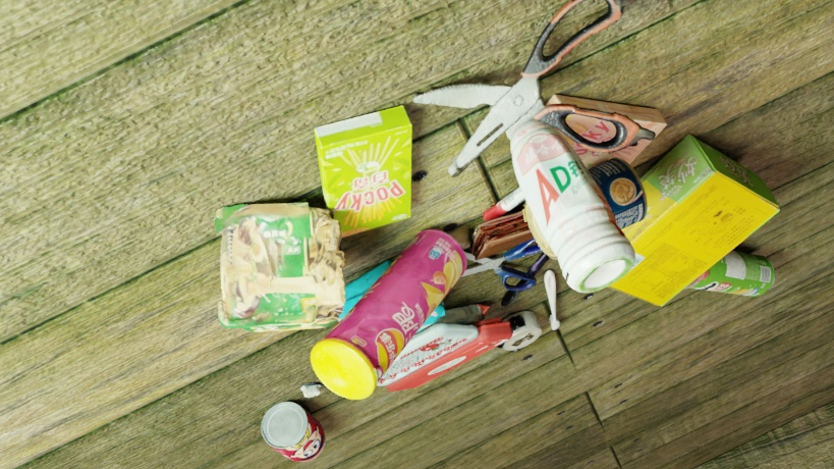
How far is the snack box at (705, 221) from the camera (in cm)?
117.3
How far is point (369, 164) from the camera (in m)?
0.876
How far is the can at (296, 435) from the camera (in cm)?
130.0
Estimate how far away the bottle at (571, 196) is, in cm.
87.9
